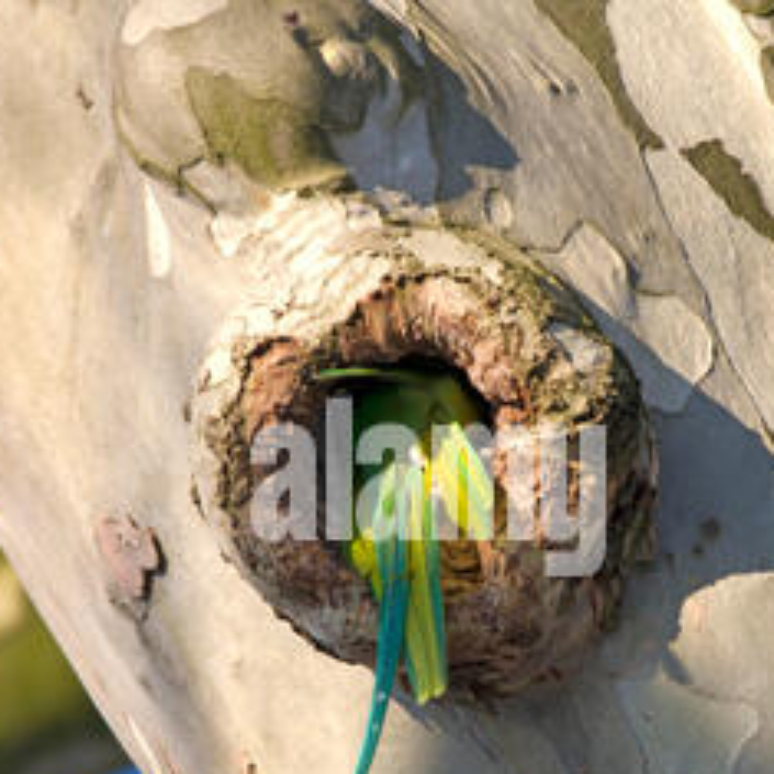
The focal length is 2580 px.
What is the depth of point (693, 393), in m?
1.111
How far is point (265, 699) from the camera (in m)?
1.146
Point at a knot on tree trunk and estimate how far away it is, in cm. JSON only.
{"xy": [525, 456], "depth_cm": 106.7}
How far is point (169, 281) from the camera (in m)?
1.149
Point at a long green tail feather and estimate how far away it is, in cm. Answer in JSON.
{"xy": [387, 617], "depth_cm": 106.2}
